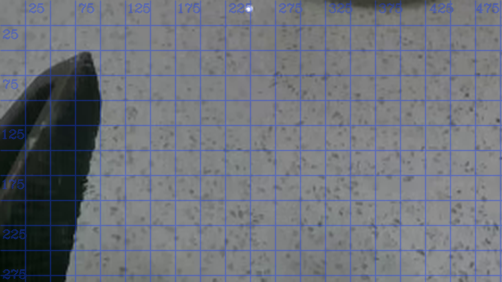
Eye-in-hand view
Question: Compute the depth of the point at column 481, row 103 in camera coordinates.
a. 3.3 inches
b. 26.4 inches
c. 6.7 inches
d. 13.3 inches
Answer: d

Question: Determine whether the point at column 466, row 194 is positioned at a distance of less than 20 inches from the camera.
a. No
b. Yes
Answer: b

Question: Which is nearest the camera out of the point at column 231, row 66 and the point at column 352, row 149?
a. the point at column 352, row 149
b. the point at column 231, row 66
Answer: a

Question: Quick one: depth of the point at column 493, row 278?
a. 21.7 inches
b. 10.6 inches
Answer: b

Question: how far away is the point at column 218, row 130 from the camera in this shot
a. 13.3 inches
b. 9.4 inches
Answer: a

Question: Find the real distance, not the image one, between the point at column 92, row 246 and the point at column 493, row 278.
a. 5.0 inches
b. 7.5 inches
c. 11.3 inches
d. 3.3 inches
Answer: b

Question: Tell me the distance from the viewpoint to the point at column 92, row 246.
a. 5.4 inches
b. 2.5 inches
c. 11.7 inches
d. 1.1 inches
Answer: c

